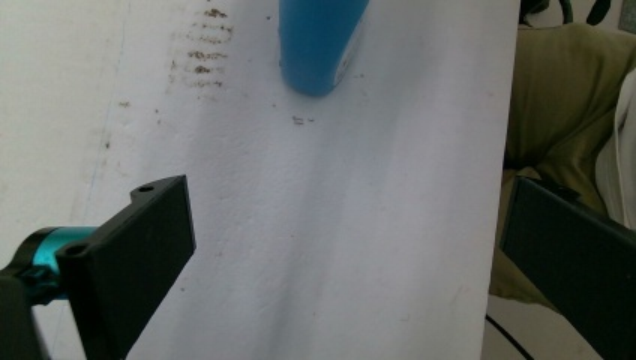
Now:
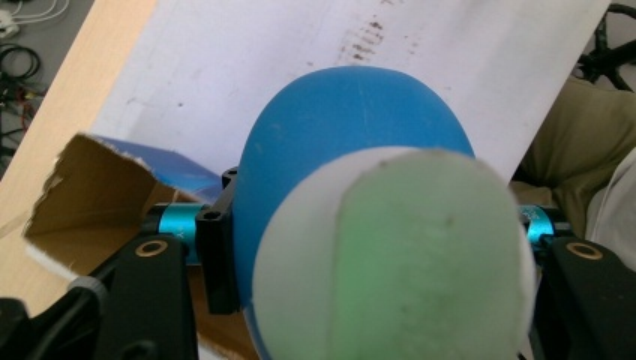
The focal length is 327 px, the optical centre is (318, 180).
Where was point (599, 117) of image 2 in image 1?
[558, 62]
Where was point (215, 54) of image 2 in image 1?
out of view
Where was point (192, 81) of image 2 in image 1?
out of view
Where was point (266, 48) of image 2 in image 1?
[38, 101]
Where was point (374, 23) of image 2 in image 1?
[211, 11]
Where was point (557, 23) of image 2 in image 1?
out of view
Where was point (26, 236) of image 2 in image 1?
out of view
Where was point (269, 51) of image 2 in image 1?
[45, 104]
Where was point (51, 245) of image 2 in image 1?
out of view
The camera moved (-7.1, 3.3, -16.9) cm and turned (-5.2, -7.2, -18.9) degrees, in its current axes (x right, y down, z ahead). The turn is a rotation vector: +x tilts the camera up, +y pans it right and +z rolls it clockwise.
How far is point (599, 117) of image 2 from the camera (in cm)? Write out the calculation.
Same point in image 1: (558, 62)
Lens distortion: small
Without the rotation = (558, 62) rotated by (5.2, 7.2, 18.9) degrees = (672, 117)
Shift in x = 672 − 599 = 73 px
Pixels from centre = 672 − 318 = 354 px
Depth = (focal length × move right − pixels from centre × move ahead) / shift = (327 × (-7.1) − 354 × (-16.9)) / 73 = (-2321.7 − (-5982.6)) / 73 = 3660.9 / 73 = 50.1 cm
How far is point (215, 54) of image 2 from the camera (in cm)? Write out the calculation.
Same point in image 1: out of view, so can't triangulate
Estimated depth ≈ 41.4 cm
